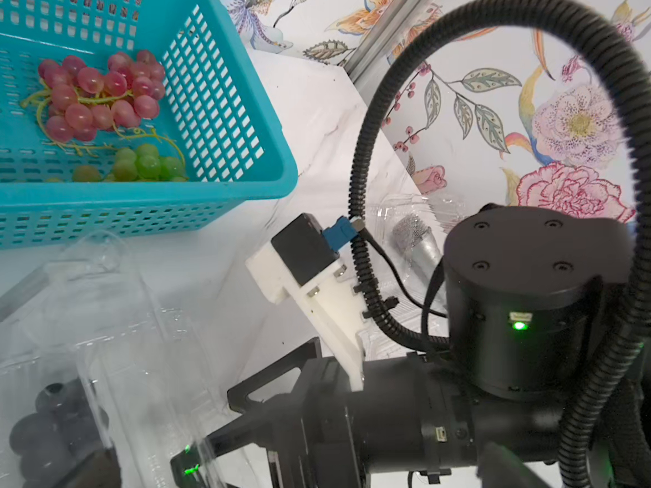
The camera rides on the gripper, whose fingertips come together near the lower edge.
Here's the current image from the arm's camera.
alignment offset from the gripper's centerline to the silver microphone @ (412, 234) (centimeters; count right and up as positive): (14.7, -10.9)
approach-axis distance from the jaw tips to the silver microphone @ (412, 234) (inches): 15.6
